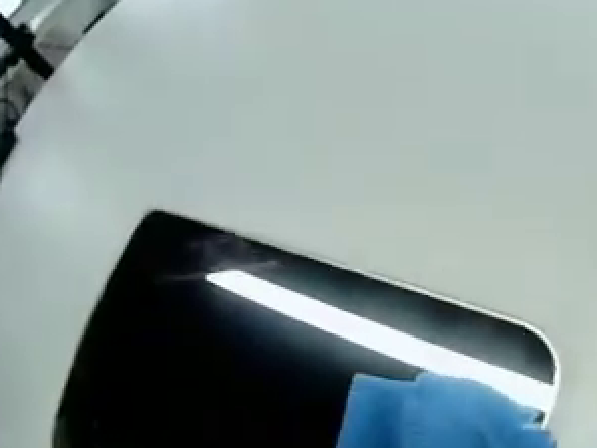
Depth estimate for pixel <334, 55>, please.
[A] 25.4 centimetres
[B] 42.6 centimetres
A

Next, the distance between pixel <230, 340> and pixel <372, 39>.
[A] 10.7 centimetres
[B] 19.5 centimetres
B

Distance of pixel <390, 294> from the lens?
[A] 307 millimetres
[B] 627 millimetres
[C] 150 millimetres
C

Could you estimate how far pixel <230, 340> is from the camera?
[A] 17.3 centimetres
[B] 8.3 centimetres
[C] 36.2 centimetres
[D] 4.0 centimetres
A

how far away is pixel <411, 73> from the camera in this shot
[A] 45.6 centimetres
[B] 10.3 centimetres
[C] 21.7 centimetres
C

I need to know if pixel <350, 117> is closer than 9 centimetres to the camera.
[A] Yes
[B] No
B

